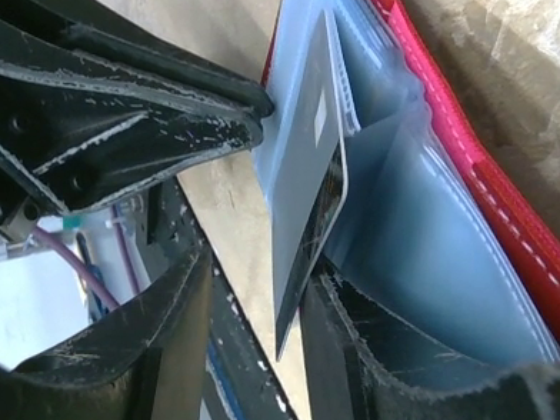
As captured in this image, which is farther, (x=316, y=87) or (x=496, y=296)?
(x=316, y=87)

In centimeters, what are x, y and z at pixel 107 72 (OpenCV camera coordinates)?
(-5.2, -4.2, 16.6)

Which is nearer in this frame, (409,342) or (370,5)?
(409,342)

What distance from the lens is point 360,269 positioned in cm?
14.5

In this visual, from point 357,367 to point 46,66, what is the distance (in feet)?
0.436

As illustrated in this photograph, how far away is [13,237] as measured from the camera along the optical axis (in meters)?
0.200

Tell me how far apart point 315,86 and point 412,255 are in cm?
4.9

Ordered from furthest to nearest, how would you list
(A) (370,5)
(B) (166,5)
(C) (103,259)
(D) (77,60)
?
1. (C) (103,259)
2. (B) (166,5)
3. (D) (77,60)
4. (A) (370,5)

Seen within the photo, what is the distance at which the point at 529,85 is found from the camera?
10.8 cm

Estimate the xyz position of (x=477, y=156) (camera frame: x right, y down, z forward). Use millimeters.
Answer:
(36, -10, 104)

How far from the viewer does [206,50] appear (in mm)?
254

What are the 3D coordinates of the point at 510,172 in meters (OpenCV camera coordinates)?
(0.047, -0.008, 0.116)

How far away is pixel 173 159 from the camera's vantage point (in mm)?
187

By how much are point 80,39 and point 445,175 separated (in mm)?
129

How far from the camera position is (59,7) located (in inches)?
6.96

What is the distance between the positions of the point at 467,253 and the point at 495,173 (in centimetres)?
1.5

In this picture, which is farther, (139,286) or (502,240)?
(139,286)

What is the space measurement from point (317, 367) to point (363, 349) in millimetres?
29

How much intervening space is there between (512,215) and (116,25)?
13.9 cm

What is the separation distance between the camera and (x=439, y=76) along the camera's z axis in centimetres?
11.2

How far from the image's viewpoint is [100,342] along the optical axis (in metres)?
0.083

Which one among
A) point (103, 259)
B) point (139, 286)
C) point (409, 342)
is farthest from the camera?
point (103, 259)

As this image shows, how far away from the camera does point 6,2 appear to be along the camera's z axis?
177mm
